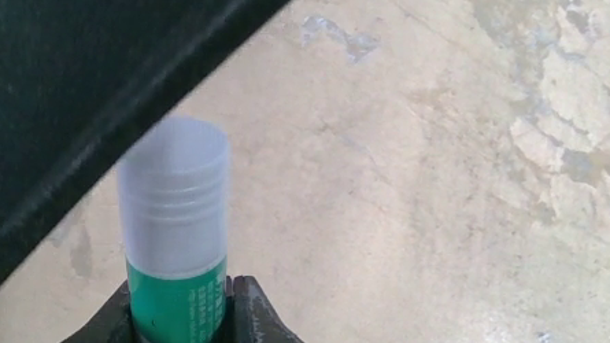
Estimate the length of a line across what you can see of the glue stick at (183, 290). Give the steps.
Real size: about 1.7 cm
Opposite edges: (130, 290), (222, 290)
Size in the image = 222 - 130 = 92 px
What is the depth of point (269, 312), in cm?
12.6
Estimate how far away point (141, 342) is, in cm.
11.7
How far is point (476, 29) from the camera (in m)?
0.438
